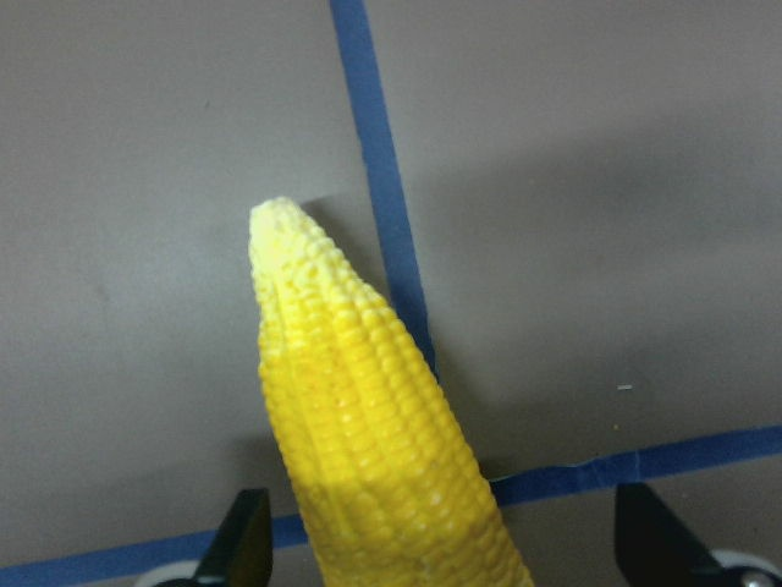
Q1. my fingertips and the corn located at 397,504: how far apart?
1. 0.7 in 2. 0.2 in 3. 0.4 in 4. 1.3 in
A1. 4

